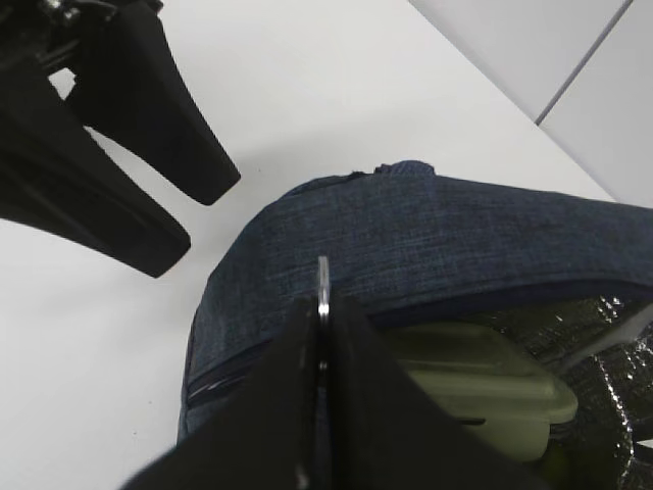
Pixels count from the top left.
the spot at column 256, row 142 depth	45cm
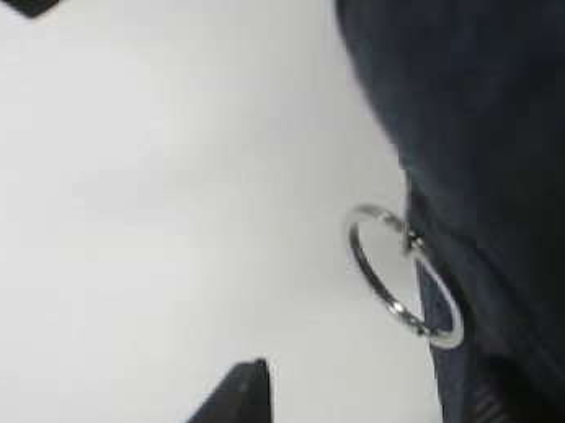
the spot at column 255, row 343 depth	22cm
